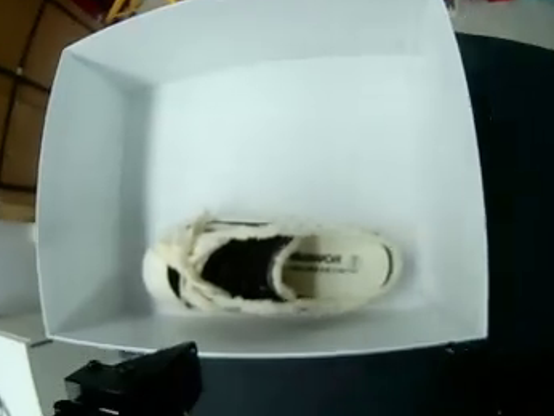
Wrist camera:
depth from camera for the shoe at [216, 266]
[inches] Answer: 11.8 in.
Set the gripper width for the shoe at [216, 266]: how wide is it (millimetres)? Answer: 71 mm.
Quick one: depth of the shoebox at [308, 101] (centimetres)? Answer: 36.0 cm.
